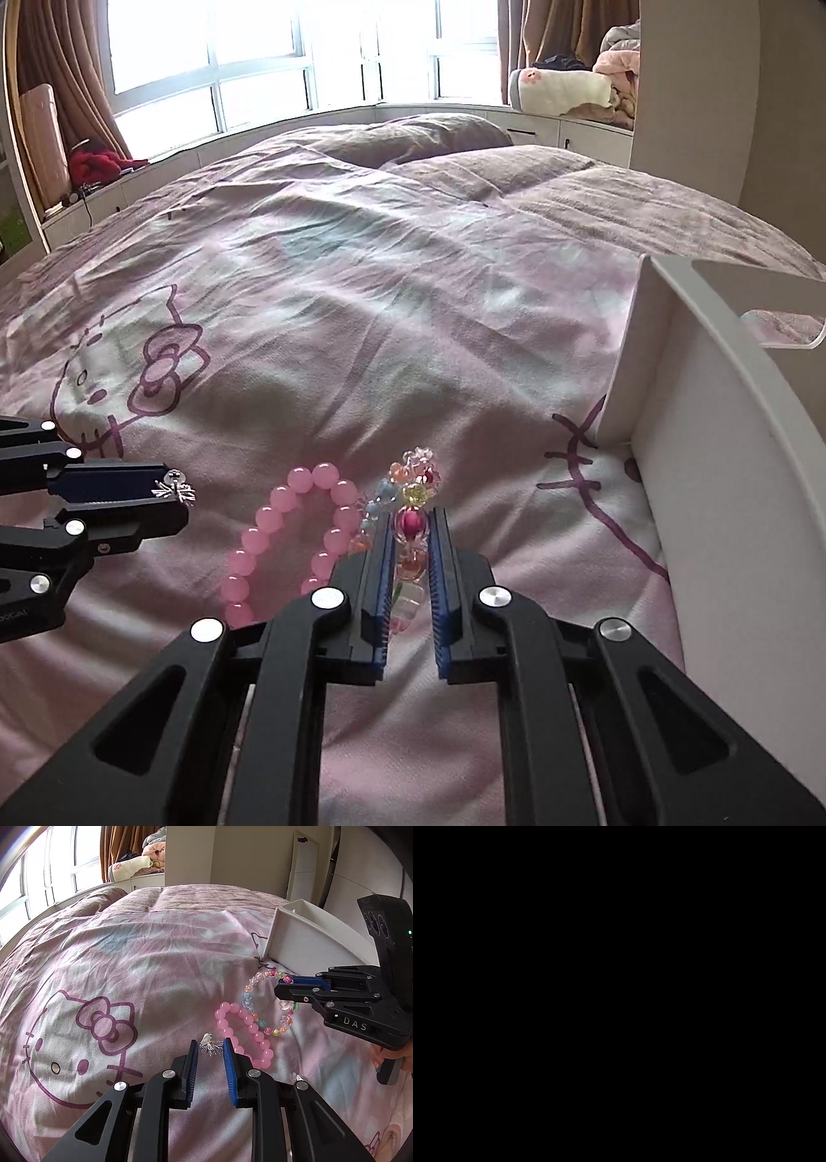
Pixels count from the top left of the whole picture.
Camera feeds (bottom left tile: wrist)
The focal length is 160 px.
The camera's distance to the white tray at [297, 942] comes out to 20.3cm.
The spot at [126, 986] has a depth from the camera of 16.8cm.
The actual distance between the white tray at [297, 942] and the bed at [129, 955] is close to 25.4cm.
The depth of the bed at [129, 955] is 20.5cm.
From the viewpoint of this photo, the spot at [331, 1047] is 15.9cm away.
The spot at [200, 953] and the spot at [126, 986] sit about 11.4cm from each other.
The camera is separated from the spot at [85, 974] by 16.7cm.
